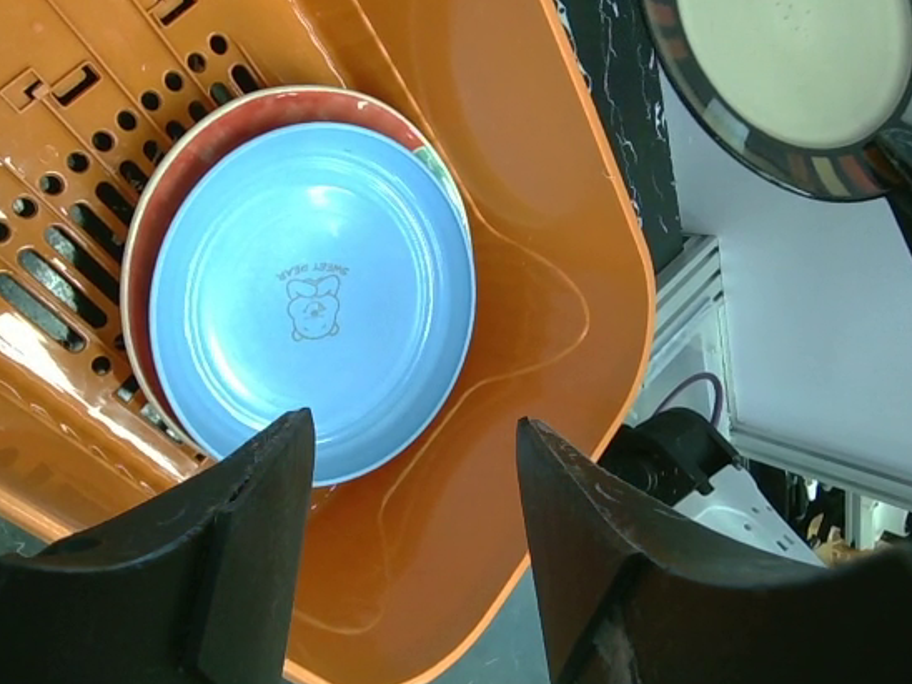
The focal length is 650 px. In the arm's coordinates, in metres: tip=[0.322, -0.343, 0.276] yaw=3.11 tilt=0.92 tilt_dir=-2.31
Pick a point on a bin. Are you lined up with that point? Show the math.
Bin: pixel (34, 44)
Where the gripper would land if lowered vertically: (135, 309)
Offset right in the image ≈ -0.025 m
Offset up in the image ≈ 0.117 m
Image right, in the arm's axes = (cos(yaw), sin(yaw)) = (cos(3.11), sin(3.11)) = (-1.000, 0.032)
Image up, in the arm's axes = (-sin(yaw), cos(yaw)) = (-0.032, -1.000)
Move = offset right * image right + offset up * image up = -0.025 * (-1.000, 0.032) + 0.117 * (-0.032, -1.000) = (0.021, -0.118) m
Target = tip + move = (0.322, -0.343) + (0.021, -0.118) = (0.343, -0.461) m
Distance to move = sqrt(0.021^2 + (-0.118)^2) = 0.120 m
Lined up (within 0.02 m)? 0.120 >= 0.02, so no
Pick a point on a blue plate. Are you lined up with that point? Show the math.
Blue plate: pixel (315, 285)
Where the gripper would land if lowered vertically: (135, 309)
Offset right in the image ≈ 0.102 m
Offset up in the image ≈ 0.003 m
Image right, in the arm's axes = (cos(yaw), sin(yaw)) = (cos(3.11), sin(3.11)) = (-1.000, 0.032)
Image up, in the arm's axes = (-sin(yaw), cos(yaw)) = (-0.032, -1.000)
Move = offset right * image right + offset up * image up = 0.102 * (-1.000, 0.032) + 0.003 * (-0.032, -1.000) = (-0.102, 0.000) m
Target = tip + move = (0.322, -0.343) + (-0.102, 0.000) = (0.220, -0.343) m
Distance to move = sqrt((-0.102)^2 + 0.000^2) = 0.102 m
Lined up (within 0.02 m)? 0.102 >= 0.02, so no
